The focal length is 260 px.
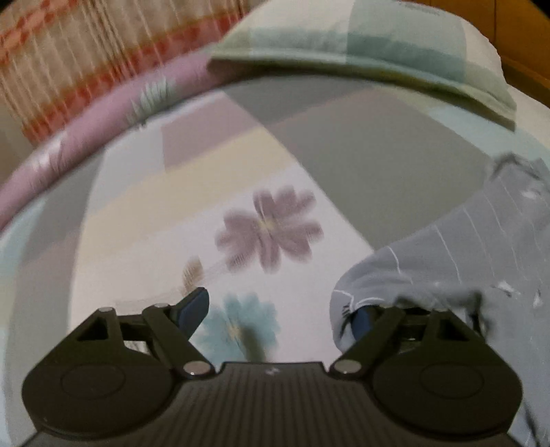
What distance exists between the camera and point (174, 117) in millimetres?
528

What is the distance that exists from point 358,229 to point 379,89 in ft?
1.127

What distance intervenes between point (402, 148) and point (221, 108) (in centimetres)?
36.7

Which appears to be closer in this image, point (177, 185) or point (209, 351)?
point (209, 351)

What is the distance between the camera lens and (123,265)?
268mm

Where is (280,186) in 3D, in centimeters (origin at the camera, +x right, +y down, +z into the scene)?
(0.9, -5.3, 28.9)

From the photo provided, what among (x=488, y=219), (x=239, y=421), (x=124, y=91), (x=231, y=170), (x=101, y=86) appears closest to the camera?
(x=239, y=421)

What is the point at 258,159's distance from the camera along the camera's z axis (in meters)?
0.332

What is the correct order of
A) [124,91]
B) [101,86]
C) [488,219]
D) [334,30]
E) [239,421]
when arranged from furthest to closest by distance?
[101,86]
[124,91]
[334,30]
[488,219]
[239,421]

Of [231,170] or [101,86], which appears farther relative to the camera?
[101,86]

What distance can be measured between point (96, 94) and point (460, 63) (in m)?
2.310

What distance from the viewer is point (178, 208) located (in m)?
0.309

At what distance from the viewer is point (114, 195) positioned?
37.5 centimetres

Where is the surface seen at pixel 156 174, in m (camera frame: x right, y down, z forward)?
(-0.187, -0.093, 0.377)

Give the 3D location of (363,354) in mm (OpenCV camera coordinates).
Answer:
(26, 35, 65)

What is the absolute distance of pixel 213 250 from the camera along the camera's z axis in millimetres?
254

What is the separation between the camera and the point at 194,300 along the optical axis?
0.400 ft

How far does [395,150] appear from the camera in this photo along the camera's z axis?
0.286m

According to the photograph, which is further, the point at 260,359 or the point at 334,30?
the point at 334,30

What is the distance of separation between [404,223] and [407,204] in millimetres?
26

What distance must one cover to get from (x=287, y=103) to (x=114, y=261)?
15.05 inches

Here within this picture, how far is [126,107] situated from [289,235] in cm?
58.8

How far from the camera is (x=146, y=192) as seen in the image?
13.83 inches
